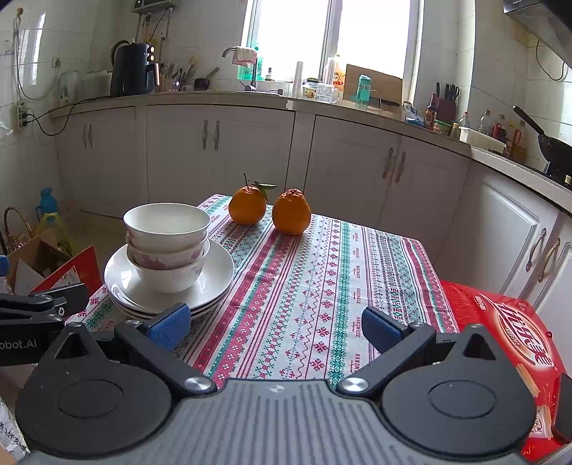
| pixel 257,280 distance to camera | 41.4 centimeters |
| pixel 142,76 to pixel 336,132 dist | 105.1 centimeters |
| estimated depth of pixel 314,186 | 117.4 centimeters |
